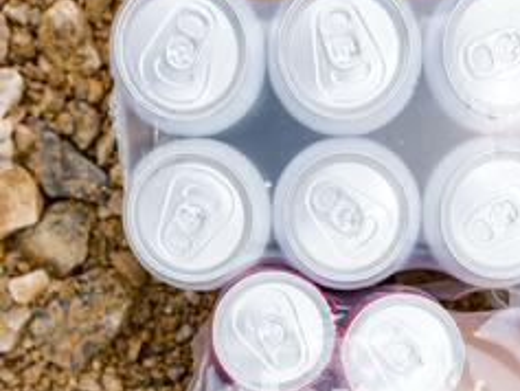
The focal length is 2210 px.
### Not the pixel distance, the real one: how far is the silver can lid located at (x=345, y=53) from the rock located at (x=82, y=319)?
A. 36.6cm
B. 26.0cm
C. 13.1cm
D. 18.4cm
D. 18.4cm

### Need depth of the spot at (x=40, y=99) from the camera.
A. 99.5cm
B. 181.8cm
A. 99.5cm

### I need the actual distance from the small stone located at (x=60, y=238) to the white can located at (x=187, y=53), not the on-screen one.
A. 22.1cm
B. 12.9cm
B. 12.9cm

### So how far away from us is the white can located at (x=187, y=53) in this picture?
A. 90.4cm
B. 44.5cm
A. 90.4cm

